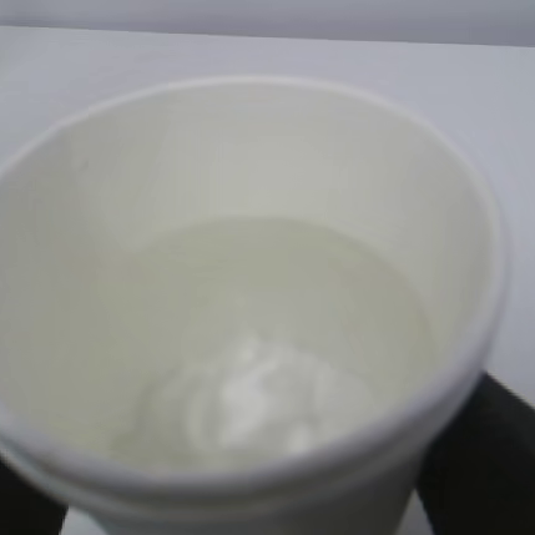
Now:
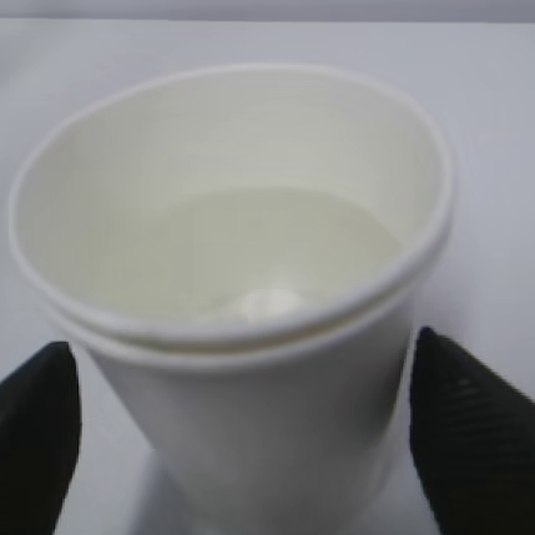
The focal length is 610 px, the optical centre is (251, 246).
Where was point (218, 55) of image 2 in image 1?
[203, 74]
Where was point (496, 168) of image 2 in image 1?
[521, 223]
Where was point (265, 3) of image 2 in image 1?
[255, 16]
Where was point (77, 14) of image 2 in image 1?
[51, 22]
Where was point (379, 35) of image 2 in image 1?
[382, 56]
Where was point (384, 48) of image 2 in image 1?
[387, 71]
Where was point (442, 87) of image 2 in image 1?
[453, 121]
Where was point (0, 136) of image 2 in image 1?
out of view
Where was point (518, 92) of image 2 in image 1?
out of view
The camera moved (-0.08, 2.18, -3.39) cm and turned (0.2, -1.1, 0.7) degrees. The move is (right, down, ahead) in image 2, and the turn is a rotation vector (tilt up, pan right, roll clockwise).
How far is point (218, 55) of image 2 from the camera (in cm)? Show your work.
Same point in image 1: (203, 74)
Lens distortion: small
Corrected for the turn = (203, 74) rotated by (-0.2, 1.1, -0.7) degrees = (213, 77)
Shift in y = 77 - 55 = 22 px
Pixels from centre = 77 - 246 = -169 px
Depth = (focal length · move down - pixels from centre · move ahead) / shift = (610 · 2.18 - (-169) · (-3.39)) / 22 = (1329.8 - 572.91) / 22 = 756.89 / 22 = 34.4 cm
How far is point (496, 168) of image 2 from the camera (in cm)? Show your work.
Same point in image 1: (521, 223)
Lens distortion: small
Corrected for the turn = (521, 223) rotated by (-0.2, 1.1, -0.7) degrees = (535, 222)
Shift in y = 222 - 168 = 54 px
Pixels from centre = 222 - 246 = -24 px
Depth = (focal length · move down - pixels from centre · move ahead) / shift = (610 · 2.18 - (-24) · (-3.39)) / 54 = (1329.8 - 81.36) / 54 = 1248.44 / 54 = 23.1 cm
